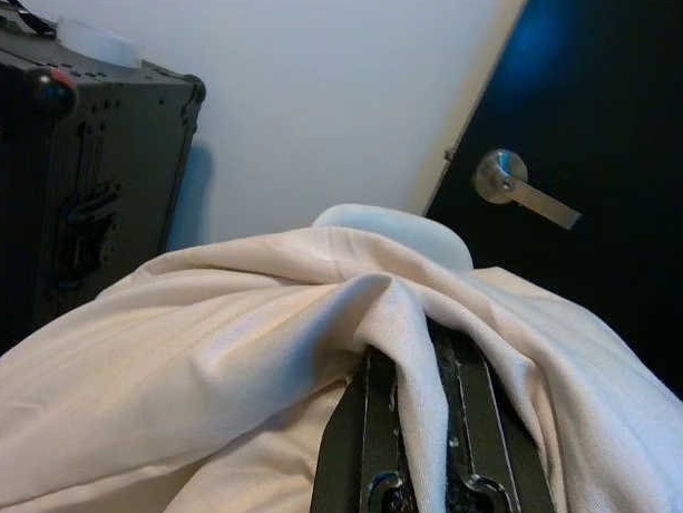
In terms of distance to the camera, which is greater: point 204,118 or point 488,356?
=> point 204,118
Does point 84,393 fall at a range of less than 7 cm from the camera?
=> no
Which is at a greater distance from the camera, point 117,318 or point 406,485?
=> point 117,318
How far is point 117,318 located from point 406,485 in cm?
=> about 10.2 cm
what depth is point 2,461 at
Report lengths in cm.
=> about 9.6 cm
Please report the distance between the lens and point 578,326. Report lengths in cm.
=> about 10.0 cm
